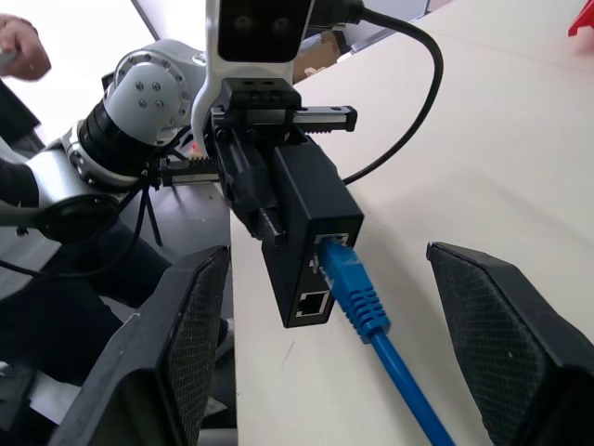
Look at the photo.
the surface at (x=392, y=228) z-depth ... 29 cm
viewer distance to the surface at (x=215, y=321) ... 9 cm
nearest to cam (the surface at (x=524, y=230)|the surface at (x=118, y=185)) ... the surface at (x=524, y=230)
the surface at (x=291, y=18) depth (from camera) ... 16 cm
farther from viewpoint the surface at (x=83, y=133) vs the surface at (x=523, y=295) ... the surface at (x=83, y=133)
